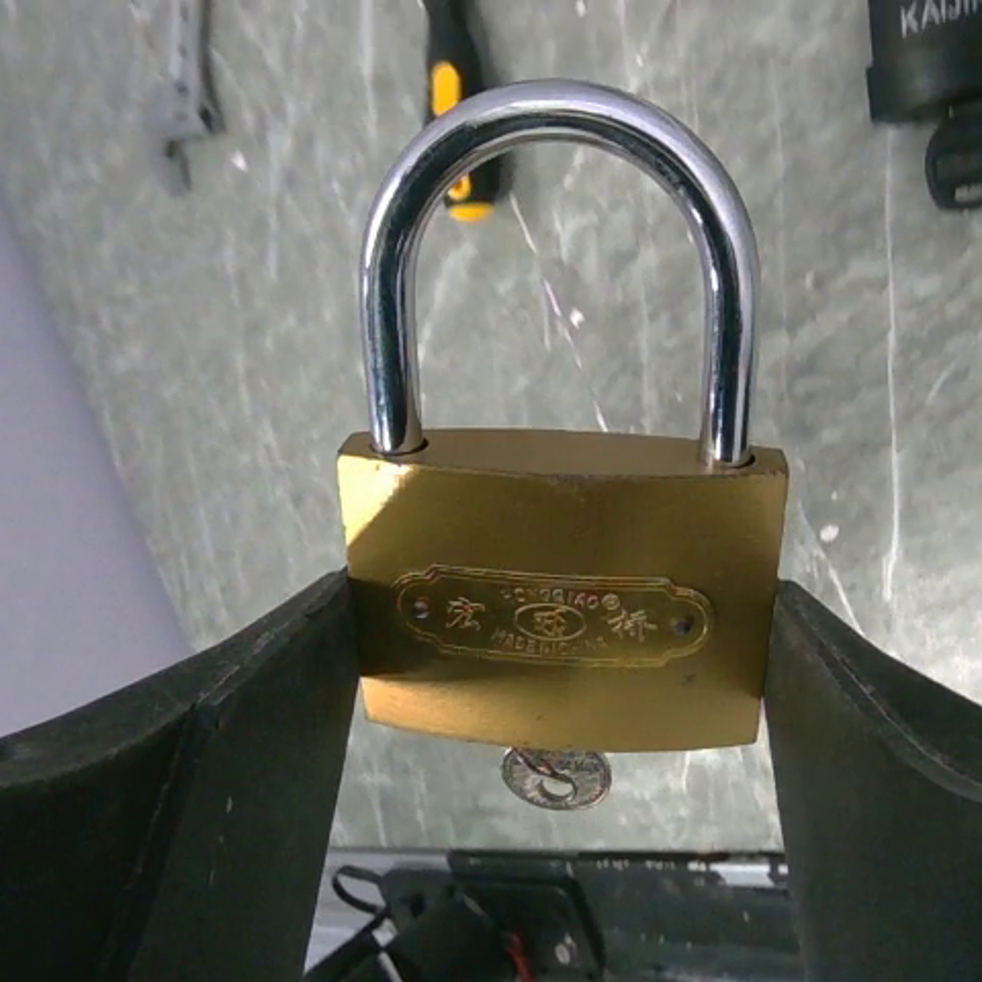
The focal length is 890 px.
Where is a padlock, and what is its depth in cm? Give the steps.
Position in the image: (565, 553)
Opposite edges: (537, 746), (597, 86)
Size in the image = √((597 - 537)² + (746 - 86)²) = 663 px
Real size ≈ 9.9 cm
Distance = focal length · real size / size in the image = 890 · 9.9 / 663 = 13.3 cm
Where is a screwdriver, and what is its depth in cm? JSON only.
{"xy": [451, 52], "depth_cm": 36.8}
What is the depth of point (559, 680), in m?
0.139
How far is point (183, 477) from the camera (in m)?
0.659
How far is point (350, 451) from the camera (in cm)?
13.1
